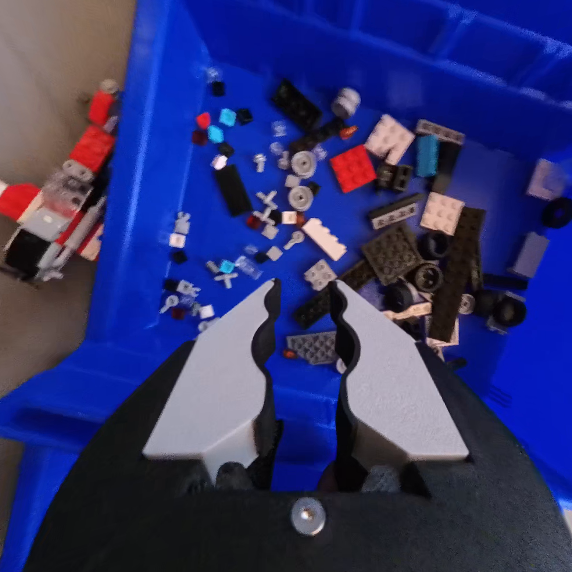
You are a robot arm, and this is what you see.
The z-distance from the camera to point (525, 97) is 6.3 in.
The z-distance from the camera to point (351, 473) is 4.2 in.
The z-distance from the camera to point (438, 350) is 8.2 in.
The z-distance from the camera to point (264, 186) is 8.5 in.
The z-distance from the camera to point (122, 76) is 8.6 in.
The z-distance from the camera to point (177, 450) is 2.5 in.
